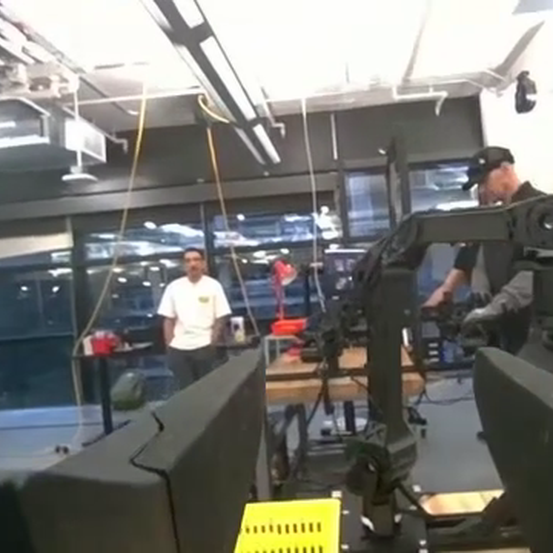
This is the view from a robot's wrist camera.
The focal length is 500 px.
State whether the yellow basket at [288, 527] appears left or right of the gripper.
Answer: Left.
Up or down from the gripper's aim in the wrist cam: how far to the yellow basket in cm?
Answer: Down 29.6 cm.
